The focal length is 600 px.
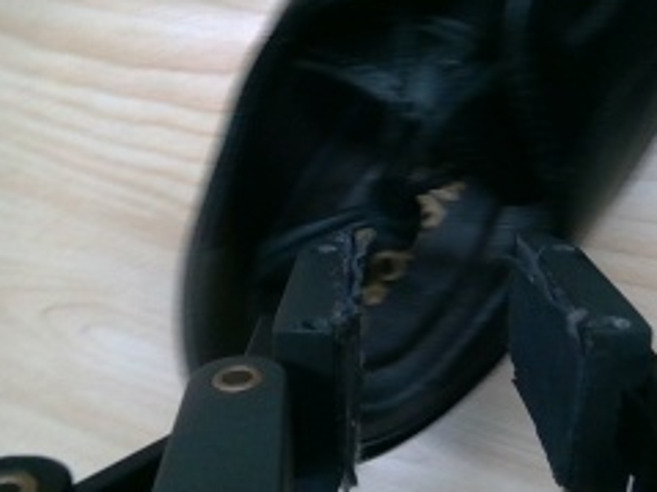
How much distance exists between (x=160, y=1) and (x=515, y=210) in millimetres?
169

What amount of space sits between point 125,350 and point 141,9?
0.14 metres

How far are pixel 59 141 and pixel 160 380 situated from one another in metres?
0.11

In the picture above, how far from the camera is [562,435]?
0.253ft

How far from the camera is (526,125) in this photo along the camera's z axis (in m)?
0.13

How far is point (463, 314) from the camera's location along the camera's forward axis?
0.474 ft

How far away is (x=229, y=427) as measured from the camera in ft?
0.21

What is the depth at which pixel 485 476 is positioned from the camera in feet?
0.70

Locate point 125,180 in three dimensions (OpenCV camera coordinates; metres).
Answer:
(-0.081, -0.026, 0.249)

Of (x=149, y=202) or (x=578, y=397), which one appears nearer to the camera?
(x=578, y=397)

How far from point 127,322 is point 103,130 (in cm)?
7.9

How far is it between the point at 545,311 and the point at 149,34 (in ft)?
0.67

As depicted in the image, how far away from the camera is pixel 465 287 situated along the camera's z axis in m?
0.14

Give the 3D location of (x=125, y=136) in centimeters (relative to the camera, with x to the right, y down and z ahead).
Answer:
(-8.0, -4.4, 24.6)

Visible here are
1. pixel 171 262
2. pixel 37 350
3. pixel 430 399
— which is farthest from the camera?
pixel 37 350

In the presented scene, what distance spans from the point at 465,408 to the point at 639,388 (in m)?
0.15

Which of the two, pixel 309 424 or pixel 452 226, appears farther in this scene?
pixel 452 226

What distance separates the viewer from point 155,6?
0.23 meters

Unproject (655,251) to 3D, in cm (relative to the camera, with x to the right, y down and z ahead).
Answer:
(10.6, 0.2, 18.3)

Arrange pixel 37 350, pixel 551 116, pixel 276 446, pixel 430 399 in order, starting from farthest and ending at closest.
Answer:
pixel 37 350 → pixel 430 399 → pixel 551 116 → pixel 276 446

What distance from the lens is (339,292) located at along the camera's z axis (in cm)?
8.5

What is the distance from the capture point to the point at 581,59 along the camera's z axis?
12.4cm

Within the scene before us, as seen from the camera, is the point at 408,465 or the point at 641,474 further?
the point at 408,465
